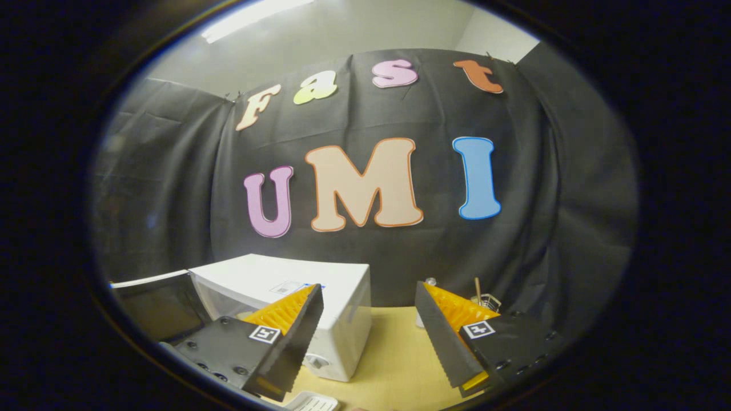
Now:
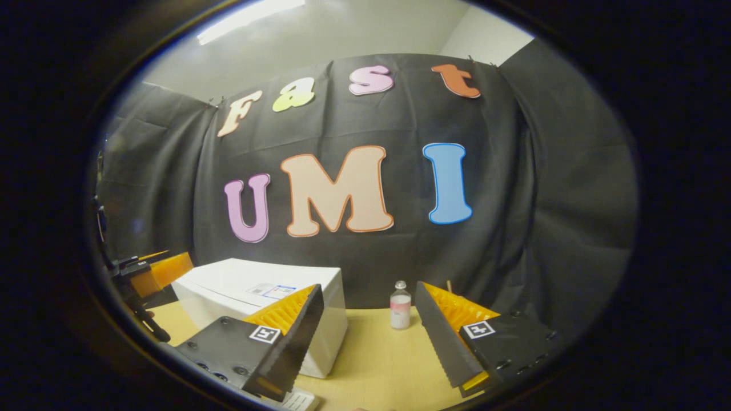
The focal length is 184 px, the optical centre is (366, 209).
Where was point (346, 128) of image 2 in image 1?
[372, 120]
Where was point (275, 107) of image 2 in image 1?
[296, 100]
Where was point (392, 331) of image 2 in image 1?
[416, 331]
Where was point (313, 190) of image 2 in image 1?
[340, 183]
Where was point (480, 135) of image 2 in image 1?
[506, 130]
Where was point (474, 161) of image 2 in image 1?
[502, 157]
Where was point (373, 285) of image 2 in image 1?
[401, 282]
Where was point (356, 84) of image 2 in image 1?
[380, 77]
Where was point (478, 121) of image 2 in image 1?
[504, 116]
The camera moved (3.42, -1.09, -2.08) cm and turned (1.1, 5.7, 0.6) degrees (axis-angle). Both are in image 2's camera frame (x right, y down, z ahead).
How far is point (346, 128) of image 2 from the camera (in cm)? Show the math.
Same point in image 1: (372, 120)
Lens distortion: too large to triangulate
Depth ≈ 58.9 cm
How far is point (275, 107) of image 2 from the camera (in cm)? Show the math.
Same point in image 1: (296, 100)
Lens distortion: too large to triangulate
Depth ≈ 63.5 cm
